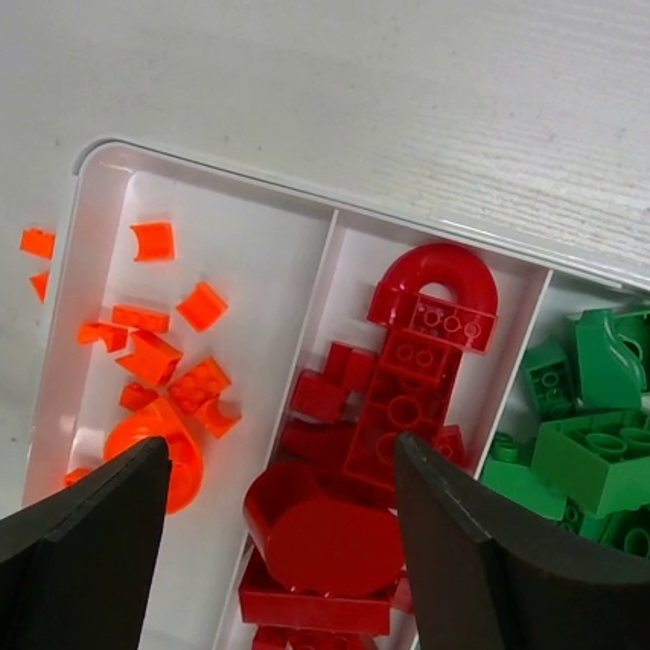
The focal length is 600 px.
1. sideways offset the white tray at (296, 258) vs gripper
Something like 4 millimeters to the right.
2. Estimate depth: the orange brick at (127, 315).
Somewhere near 268 millimeters.
3. Sideways move to line up with the small orange lego at (154, 236), please.
Close to 59 millimeters to the left.
4. How far left or right of the fingertips is the orange brick at (127, 315)?
72 millimeters to the left to line up with the orange brick at (127, 315).
5. Tool tip moves 100 millimeters along its heading. Still short of the small orange lego at (154, 236) afterwards?
yes
